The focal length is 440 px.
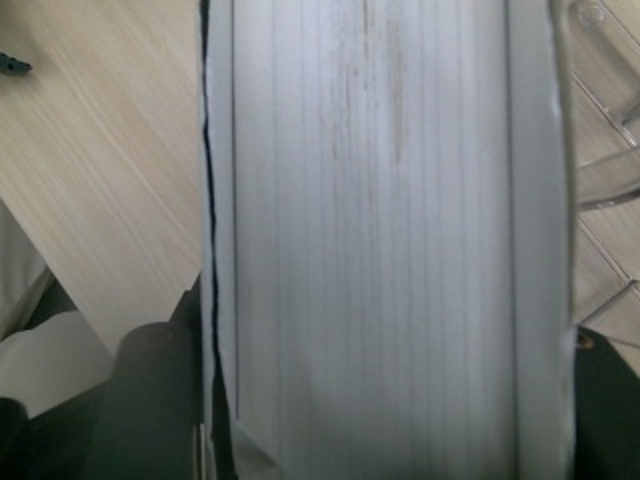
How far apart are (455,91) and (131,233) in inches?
10.07

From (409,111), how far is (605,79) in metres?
0.279

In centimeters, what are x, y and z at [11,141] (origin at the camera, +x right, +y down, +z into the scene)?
(-20.6, -6.6, 27.7)

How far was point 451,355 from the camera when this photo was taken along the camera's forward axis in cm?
6.5

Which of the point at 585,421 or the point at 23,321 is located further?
the point at 23,321

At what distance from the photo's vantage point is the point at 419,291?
0.065m

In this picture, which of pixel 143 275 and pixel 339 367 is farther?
pixel 143 275

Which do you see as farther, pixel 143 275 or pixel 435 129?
pixel 143 275

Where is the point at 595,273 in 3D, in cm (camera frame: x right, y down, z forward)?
(16.7, 2.0, 27.3)

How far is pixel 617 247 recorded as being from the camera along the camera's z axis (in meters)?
0.273

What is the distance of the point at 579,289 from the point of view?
0.273 m

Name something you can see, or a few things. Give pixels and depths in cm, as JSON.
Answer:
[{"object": "white book", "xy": [385, 219], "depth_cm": 6.4}]

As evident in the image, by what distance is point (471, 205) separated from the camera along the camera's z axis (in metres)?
0.064

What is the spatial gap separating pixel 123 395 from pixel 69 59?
0.971 feet

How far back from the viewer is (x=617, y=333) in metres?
0.272

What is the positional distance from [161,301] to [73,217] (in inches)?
3.18

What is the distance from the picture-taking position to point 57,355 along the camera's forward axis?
0.373m

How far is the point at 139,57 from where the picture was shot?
0.914 ft
